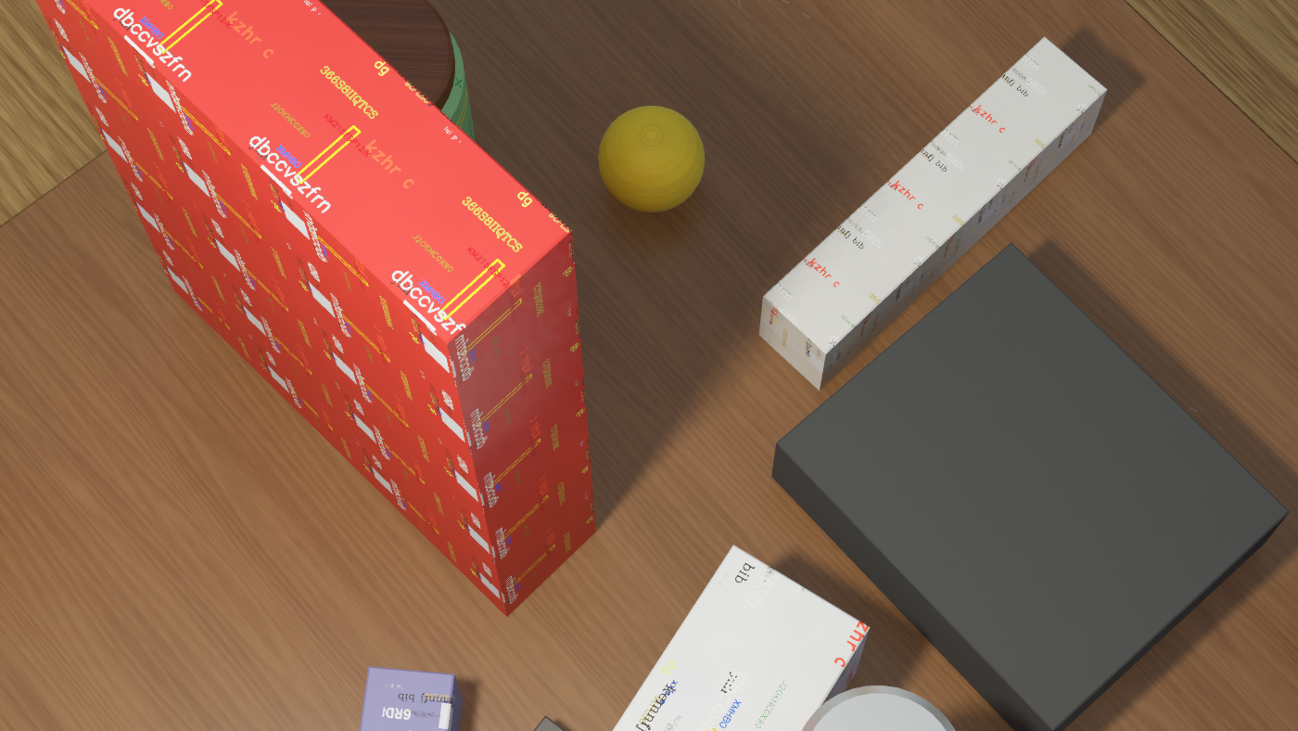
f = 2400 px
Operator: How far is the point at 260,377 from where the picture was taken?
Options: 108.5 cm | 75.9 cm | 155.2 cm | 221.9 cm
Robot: 108.5 cm
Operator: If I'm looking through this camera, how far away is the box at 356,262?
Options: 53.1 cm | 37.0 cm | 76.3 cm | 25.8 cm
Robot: 76.3 cm
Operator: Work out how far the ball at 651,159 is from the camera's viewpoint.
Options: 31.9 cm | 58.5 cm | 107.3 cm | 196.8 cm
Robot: 107.3 cm
